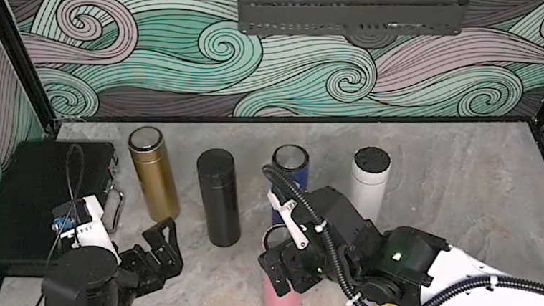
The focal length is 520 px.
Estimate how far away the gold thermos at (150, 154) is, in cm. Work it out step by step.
Edge pixels: (140, 126), (159, 182)
True size: about 11.2 cm
Size in the image = sqrt((159 - 140)^2 + (182 - 126)^2) = 59 px
Depth = focal length * true size / size in the image = 520 * 11.2 / 59 = 98.7 cm
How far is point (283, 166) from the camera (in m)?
0.87
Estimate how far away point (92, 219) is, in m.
0.62
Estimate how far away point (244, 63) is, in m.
1.17
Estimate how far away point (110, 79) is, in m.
1.19
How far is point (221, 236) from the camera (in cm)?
101.2
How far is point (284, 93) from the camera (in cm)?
121.7
